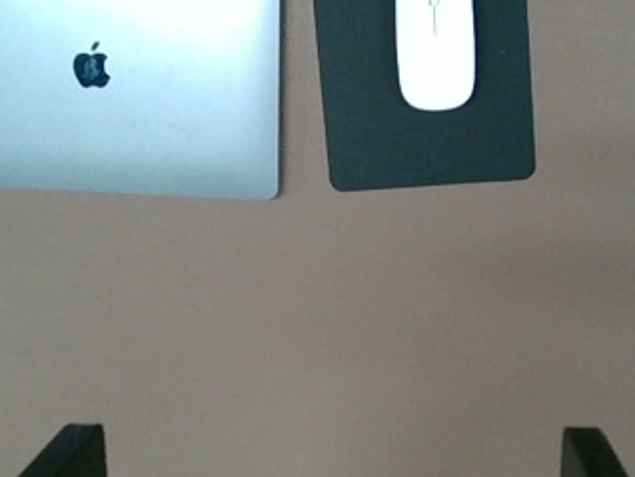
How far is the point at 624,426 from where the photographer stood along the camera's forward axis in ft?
2.103

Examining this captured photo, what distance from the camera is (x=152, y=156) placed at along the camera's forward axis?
63.2 cm

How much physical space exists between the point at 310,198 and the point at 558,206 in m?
0.198

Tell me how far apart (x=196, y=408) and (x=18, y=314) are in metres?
0.172

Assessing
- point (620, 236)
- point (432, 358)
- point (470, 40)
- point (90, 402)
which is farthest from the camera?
point (90, 402)

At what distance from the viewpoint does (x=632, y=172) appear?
1.930 ft

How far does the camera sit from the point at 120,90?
0.621 m

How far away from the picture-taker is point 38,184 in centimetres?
65.5

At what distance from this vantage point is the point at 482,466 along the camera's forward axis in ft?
2.191

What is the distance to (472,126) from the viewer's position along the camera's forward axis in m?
0.596

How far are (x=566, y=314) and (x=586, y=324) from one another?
0.73 inches

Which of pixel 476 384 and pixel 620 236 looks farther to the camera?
pixel 476 384

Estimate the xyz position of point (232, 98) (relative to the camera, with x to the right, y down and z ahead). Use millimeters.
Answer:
(-66, -110, 608)

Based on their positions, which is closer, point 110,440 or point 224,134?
point 224,134

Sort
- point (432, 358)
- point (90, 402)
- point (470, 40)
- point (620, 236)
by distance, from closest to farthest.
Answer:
point (470, 40) < point (620, 236) < point (432, 358) < point (90, 402)

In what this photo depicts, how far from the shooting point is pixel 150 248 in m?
0.659

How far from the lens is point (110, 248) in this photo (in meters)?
0.664

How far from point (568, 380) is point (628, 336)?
61mm

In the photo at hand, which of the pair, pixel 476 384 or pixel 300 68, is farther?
pixel 476 384

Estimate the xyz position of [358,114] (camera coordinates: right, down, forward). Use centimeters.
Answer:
(3.3, -9.8, 60.7)

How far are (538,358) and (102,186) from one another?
0.384 metres

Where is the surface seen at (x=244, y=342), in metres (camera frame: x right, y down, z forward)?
(-0.060, 0.086, 0.669)

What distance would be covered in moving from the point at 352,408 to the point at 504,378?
0.131m
